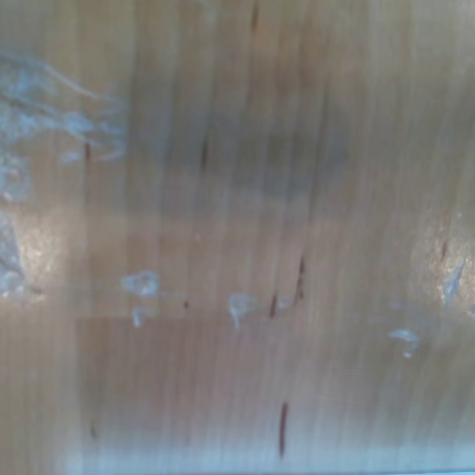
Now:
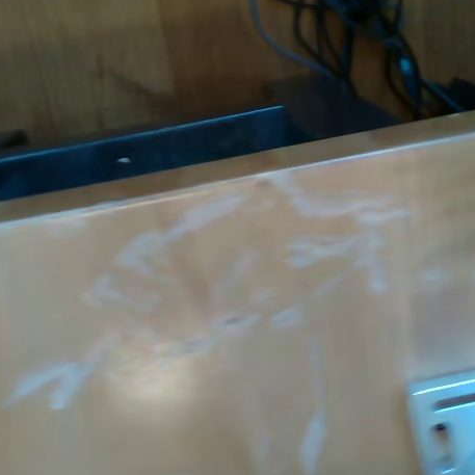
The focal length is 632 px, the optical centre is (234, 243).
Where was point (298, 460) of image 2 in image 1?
out of view
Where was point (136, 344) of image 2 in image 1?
out of view
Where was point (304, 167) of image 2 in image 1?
out of view
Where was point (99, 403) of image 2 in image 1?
out of view
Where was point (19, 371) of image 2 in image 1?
out of view
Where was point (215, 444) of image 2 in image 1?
out of view
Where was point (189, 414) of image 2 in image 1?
out of view
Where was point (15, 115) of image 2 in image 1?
out of view
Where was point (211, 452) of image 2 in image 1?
out of view
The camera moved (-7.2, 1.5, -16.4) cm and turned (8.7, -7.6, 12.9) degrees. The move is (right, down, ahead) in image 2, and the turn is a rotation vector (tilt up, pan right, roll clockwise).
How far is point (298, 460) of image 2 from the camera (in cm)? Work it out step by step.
Same point in image 1: out of view, so can't triangulate
Depth ≈ 34.5 cm
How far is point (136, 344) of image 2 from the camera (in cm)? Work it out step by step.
Same point in image 1: out of view, so can't triangulate
Depth ≈ 32.1 cm
